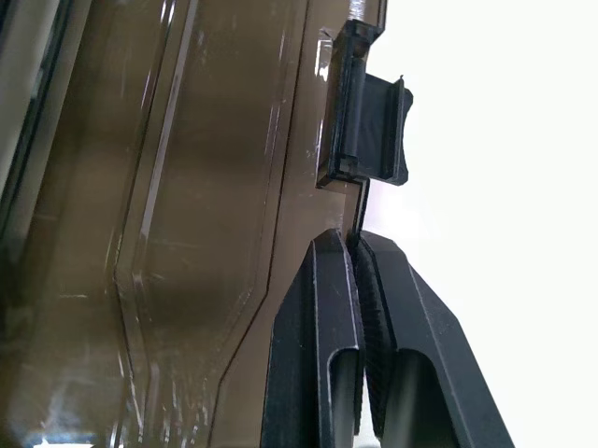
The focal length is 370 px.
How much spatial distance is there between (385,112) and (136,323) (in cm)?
8.9

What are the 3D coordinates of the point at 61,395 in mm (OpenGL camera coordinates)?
(-59, -44, -93)

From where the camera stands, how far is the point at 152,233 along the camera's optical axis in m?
0.105

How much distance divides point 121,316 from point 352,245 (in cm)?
6.5

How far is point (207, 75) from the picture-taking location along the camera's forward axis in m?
0.117

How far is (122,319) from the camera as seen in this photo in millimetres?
99

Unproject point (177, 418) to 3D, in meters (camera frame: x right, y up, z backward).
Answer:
(-0.031, -0.052, -0.098)

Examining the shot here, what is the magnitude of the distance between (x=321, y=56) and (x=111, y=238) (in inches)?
3.54

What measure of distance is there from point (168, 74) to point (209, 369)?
8.9 centimetres

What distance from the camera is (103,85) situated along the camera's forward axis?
108 millimetres

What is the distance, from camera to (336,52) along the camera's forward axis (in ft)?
0.336

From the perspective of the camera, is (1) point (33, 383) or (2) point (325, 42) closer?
(1) point (33, 383)

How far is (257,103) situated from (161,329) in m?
0.075

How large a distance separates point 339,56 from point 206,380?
9.6 cm

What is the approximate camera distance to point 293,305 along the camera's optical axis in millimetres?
69

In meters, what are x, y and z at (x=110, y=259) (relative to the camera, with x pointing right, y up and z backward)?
(-0.051, -0.010, -0.101)

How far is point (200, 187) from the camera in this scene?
4.33 inches

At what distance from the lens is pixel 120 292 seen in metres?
0.100

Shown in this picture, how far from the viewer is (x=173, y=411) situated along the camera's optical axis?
98 millimetres
